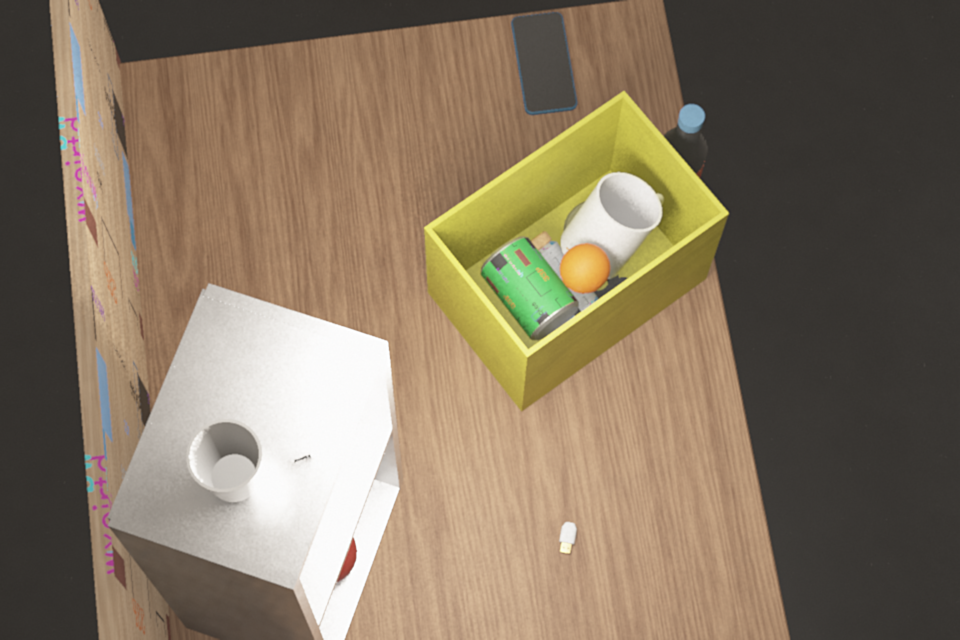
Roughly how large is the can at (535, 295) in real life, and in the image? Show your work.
Actual size ≈ 11.8 cm
Endpoints: (499, 249), (559, 326)
Size in pixels = √((559 - 499)² + (326 - 249)²) = 98 px
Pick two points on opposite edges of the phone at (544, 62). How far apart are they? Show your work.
Actual size ≈ 6.9 cm
Endpoints: (518, 67), (569, 59)
Size in pixels = √((569 - 518)² + (67 - 59)²) = 52 px
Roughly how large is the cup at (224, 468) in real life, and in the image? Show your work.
Actual size ≈ 7.5 cm
Endpoints: (224, 419), (224, 500)
Size in pixels = 500 - 419 = 81 px
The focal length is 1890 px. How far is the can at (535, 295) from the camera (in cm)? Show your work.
Depth = focal length × actual size / size in pixels = 1890 × 11.8 / 98 = 227.6 cm
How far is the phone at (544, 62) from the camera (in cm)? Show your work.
Depth = focal length × actual size / size in pixels = 1890 × 6.9 / 52 = 250.8 cm
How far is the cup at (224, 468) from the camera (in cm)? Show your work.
Depth = focal length × actual size / size in pixels = 1890 × 7.5 / 81 = 175.0 cm
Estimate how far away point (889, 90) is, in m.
3.239
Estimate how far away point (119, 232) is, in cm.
231.0
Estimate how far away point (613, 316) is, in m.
2.287
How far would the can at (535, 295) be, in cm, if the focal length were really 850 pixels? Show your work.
Depth = focal length × actual size / size in pixels = 850 × 11.8 / 98 = 102.3 cm
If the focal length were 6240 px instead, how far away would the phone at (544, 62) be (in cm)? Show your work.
Depth = focal length × actual size / size in pixels = 6240 × 6.9 / 52 = 828.0 cm
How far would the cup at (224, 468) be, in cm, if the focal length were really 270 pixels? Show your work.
Depth = focal length × actual size / size in pixels = 270 × 7.5 / 81 = 25.0 cm
